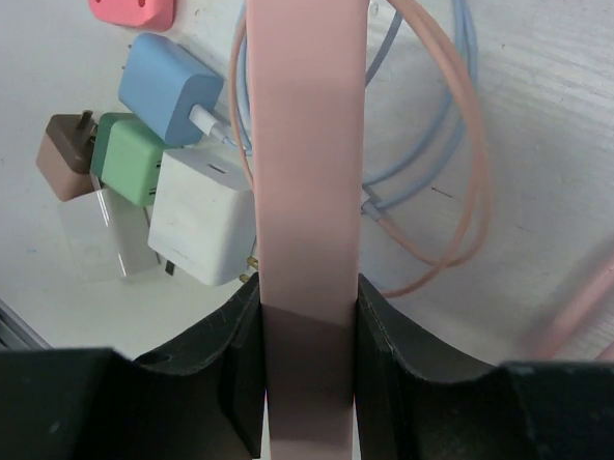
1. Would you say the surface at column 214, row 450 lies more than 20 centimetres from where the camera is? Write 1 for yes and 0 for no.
0
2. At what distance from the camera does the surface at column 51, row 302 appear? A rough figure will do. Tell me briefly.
It's roughly 36 centimetres from the lens.
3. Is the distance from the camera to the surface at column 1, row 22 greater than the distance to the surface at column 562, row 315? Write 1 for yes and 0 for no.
1
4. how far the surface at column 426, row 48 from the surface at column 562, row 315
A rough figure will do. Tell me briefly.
Roughly 12 centimetres in a straight line.
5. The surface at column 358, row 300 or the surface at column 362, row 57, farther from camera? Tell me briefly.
The surface at column 358, row 300.
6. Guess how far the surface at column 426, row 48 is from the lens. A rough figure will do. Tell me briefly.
It's roughly 16 centimetres from the lens.
